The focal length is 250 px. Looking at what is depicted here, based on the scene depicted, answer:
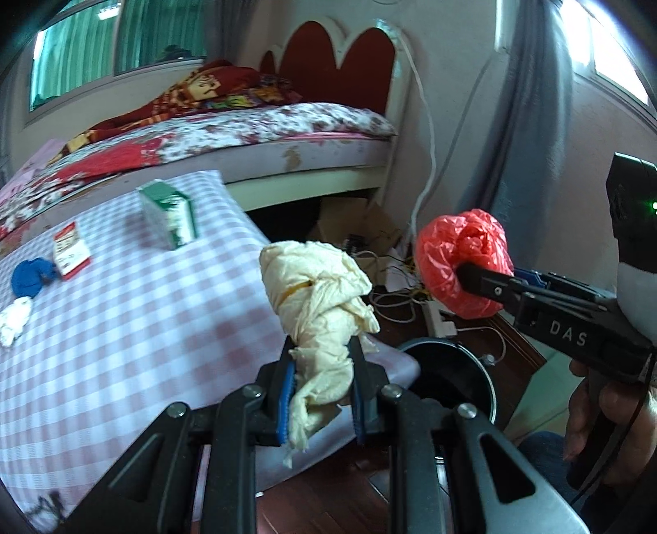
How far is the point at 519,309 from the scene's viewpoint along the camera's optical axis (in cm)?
9.1

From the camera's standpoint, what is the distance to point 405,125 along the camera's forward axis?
0.795 meters

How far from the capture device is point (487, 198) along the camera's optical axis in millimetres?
537

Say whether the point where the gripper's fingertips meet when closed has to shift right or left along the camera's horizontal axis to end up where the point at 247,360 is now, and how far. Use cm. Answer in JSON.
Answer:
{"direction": "left", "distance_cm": 5.1}

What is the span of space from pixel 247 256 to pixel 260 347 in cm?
11.0

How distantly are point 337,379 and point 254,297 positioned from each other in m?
0.134

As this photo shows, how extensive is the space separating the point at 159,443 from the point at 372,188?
104.7 cm

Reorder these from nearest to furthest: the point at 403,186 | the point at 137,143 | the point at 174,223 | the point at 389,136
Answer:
the point at 174,223 < the point at 137,143 < the point at 389,136 < the point at 403,186

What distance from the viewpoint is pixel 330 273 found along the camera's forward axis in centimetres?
13.2

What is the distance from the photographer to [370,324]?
123 millimetres

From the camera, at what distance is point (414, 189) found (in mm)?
887

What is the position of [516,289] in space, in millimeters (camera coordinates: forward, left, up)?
(106, -106, -5)

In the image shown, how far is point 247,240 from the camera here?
0.270 m

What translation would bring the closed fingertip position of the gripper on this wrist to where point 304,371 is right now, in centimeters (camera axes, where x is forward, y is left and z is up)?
(-3.2, 0.7, -0.3)

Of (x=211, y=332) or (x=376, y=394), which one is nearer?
(x=376, y=394)

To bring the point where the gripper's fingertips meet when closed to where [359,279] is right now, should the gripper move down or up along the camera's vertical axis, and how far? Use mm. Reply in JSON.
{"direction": "up", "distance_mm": 35}

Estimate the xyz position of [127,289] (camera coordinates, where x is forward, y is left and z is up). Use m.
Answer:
(0.201, 0.198, -0.010)

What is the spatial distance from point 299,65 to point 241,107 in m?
0.444

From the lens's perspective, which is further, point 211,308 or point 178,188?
point 178,188

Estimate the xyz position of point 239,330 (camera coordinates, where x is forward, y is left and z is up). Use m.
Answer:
(0.183, 0.062, -0.038)

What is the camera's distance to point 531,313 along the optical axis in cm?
8.6

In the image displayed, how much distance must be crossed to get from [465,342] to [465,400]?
0.359 meters

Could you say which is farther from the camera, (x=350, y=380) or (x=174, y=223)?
(x=174, y=223)

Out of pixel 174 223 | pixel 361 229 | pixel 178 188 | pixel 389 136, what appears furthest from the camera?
pixel 361 229

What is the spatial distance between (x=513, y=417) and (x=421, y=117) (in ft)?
3.439

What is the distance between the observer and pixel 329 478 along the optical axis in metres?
0.419

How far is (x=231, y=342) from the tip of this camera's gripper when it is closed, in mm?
80
